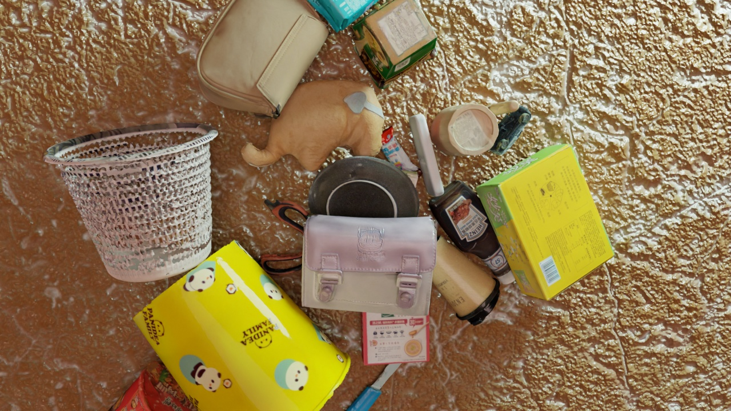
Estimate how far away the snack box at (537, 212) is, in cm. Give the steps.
Edge pixels: (521, 161), (573, 282)
Physical size ~ 21.8 cm
Size in pixels = sqrt((573 - 521)**2 + (282 - 161)**2) = 132 px
Focal length ~ 520 px
Distance = focal length * physical size / size in pixels = 520 * 21.8 / 132 = 85.9 cm
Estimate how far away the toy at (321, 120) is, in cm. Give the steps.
Edge pixels: (241, 150), (380, 150)
Physical size ~ 21.8 cm
Size in pixels = 380 - 241 = 139 px
Distance = focal length * physical size / size in pixels = 520 * 21.8 / 139 = 81.6 cm
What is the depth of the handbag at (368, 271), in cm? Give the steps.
Edge pixels: (302, 265), (435, 265)
Physical size ~ 20.3 cm
Size in pixels = 435 - 302 = 133 px
Distance = focal length * physical size / size in pixels = 520 * 20.3 / 133 = 79.4 cm
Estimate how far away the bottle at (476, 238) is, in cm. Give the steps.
Edge pixels: (444, 187), (512, 282)
Physical size ~ 19.7 cm
Size in pixels = sqrt((512 - 444)**2 + (282 - 187)**2) = 117 px
Distance = focal length * physical size / size in pixels = 520 * 19.7 / 117 = 87.6 cm
